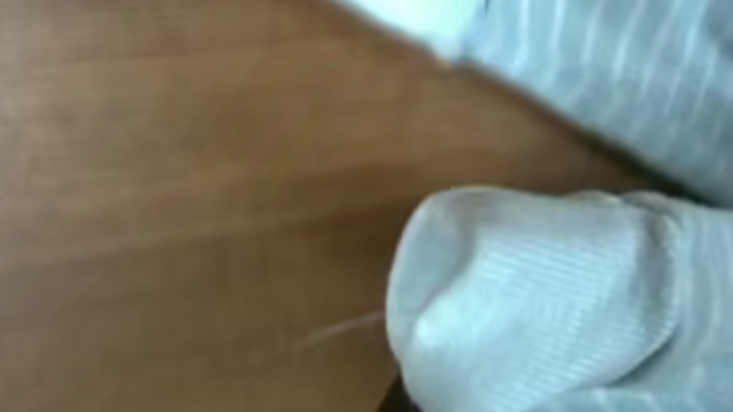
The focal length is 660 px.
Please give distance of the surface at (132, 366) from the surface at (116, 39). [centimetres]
7.6 cm.
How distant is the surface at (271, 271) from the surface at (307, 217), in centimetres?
1.6 cm.
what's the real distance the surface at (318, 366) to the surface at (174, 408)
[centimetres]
3.5 cm.
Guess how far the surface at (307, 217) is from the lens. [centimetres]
16.1 cm.
